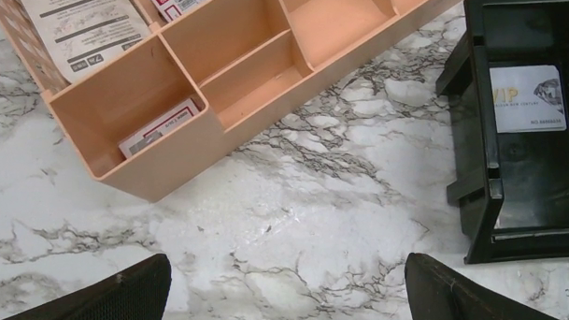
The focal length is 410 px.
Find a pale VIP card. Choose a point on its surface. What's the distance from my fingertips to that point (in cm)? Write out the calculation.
Where the fingertips would meet: at (287, 262), depth ≈ 14.9 cm
Pale VIP card: at (527, 85), depth ≈ 33.7 cm
Forward = object depth - fingertip depth = 33.7 - 14.9 = 18.8 cm
Right of the fingertips ≈ 19.2 cm
Down from the fingertips ≈ -12.4 cm
Distance = √(forward² + right² + down²) = √(18.8² + 19.2² + (-12.4)²) = 29.6 cm
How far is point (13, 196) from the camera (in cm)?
33.3
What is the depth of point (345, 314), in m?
0.317
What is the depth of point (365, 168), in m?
0.334
